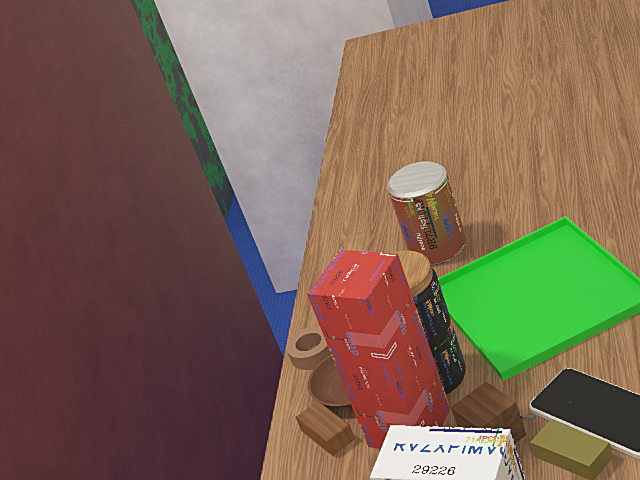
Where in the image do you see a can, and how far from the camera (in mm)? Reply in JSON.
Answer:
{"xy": [427, 211], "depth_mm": 1410}

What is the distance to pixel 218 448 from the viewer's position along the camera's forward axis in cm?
209.4

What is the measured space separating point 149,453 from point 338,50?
108.0 centimetres

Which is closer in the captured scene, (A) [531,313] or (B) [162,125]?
(A) [531,313]

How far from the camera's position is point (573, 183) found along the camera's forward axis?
1509 millimetres

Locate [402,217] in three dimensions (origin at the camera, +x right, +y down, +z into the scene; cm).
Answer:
(10.0, -2.7, 142.9)

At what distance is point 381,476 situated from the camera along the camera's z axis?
3.573 ft

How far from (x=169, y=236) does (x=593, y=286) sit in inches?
36.68

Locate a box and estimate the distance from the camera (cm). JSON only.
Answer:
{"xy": [378, 343], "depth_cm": 111.9}

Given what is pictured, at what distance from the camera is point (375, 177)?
65.84 inches

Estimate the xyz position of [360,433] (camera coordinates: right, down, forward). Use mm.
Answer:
(43, 205, 1255)

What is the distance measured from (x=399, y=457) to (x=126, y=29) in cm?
118.3

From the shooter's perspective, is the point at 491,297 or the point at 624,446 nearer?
the point at 624,446

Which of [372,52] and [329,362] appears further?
[372,52]

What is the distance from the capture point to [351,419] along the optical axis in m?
1.277

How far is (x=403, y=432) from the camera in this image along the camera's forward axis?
112.7 centimetres

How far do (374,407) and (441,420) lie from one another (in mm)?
84

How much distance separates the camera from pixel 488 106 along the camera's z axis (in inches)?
68.38

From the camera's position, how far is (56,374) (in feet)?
5.216
